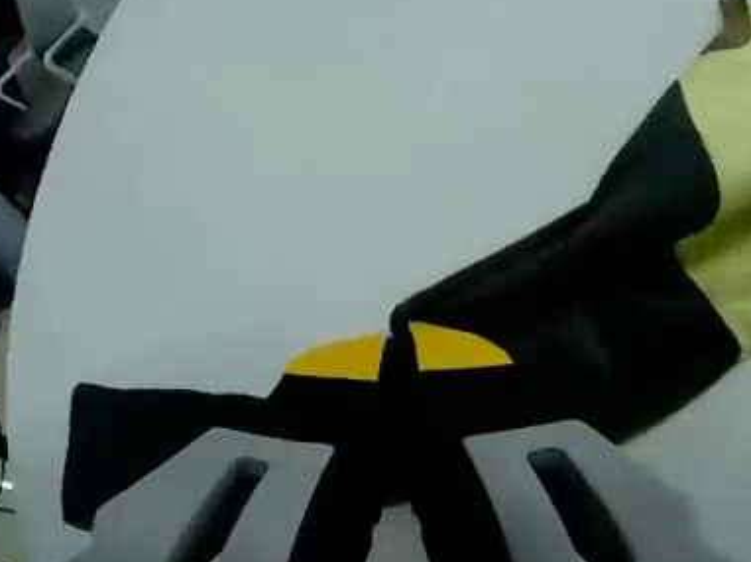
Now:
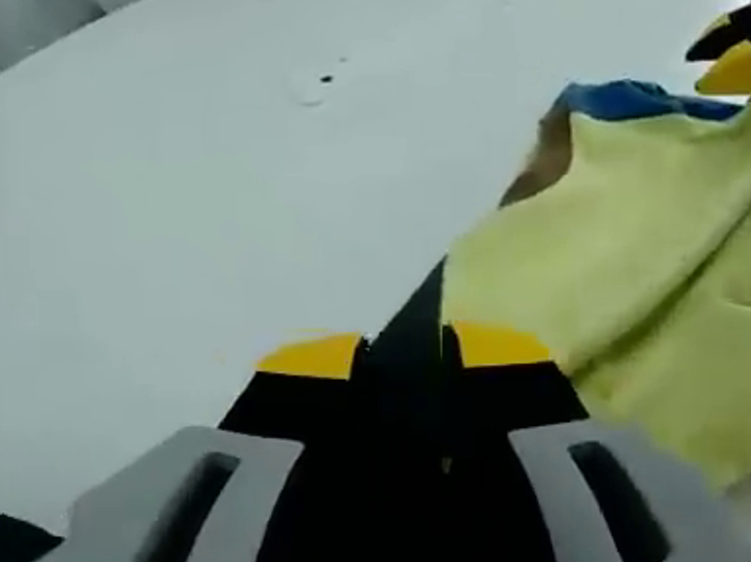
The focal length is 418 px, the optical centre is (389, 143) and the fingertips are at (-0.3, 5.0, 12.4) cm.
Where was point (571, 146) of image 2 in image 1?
[750, 21]
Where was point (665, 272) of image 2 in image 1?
out of view
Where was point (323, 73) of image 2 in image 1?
out of view
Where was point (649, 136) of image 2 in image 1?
out of view
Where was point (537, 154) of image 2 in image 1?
[722, 25]
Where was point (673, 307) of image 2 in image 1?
out of view
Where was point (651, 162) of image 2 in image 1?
out of view
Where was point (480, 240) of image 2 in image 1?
[704, 79]
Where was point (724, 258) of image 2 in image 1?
out of view
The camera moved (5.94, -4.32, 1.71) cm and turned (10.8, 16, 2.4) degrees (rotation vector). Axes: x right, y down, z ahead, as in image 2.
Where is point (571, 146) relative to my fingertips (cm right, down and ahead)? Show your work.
Same point in image 1: (750, 21)
Lens distortion: too large to triangulate
Depth: about 22.8 cm
Right of the camera: about 10.6 cm
Down from the camera: about 0.2 cm
Offset = (right, down, depth) - fingertips = (10.6, 0.2, 22.8) - (-0.3, 5.0, 12.4) = (10.9, -4.8, 10.4) cm
Is that point where the fingertips would close? no
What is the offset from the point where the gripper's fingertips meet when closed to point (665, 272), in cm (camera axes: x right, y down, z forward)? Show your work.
Same point in image 1: out of view, so can't triangulate
Depth: about 14.1 cm
Right of the camera: about 11.6 cm
Down from the camera: about 5.4 cm
Offset = (right, down, depth) - fingertips = (11.6, 5.4, 14.1) - (-0.3, 5.0, 12.4) = (11.9, 0.4, 1.7) cm
Is that point where the fingertips would close? no
